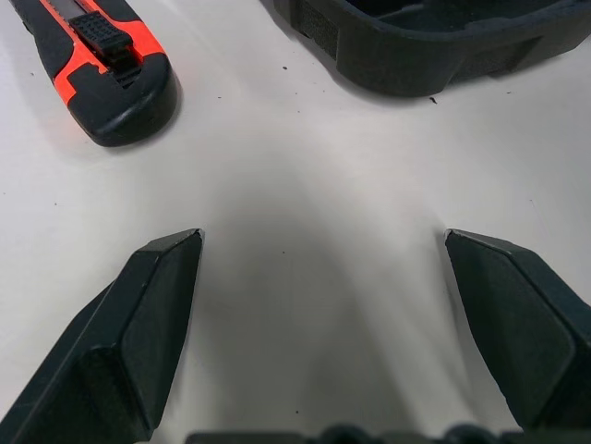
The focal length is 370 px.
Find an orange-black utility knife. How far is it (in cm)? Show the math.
Location: (107, 67)
Edge pixels: (53, 82), (149, 30)
Span in the image = sqrt((149 - 53)**2 + (82 - 30)**2) = 109 px
Physical span ~ 3.6 cm
Distance = focal length * physical span / span in the image = 370 * 3.6 / 109 = 12.2 cm
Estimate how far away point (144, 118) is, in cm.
11.4
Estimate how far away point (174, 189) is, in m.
0.11
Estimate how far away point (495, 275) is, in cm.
7.8
